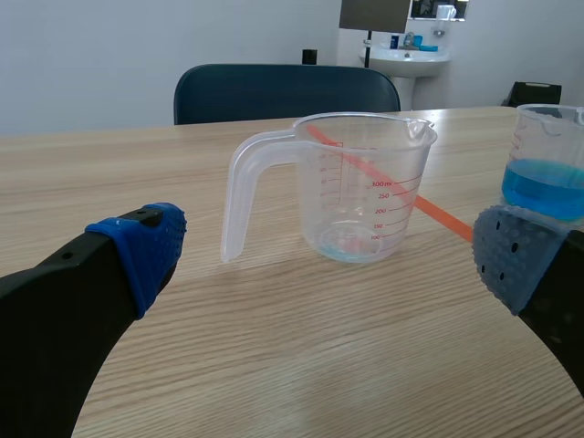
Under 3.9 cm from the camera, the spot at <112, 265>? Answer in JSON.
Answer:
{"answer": false}
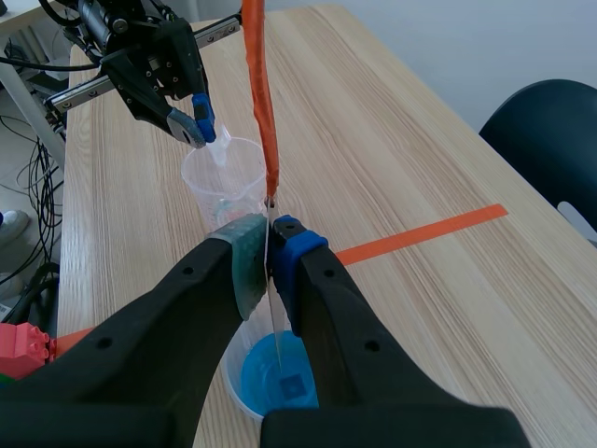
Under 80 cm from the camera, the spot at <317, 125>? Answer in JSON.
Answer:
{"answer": true}
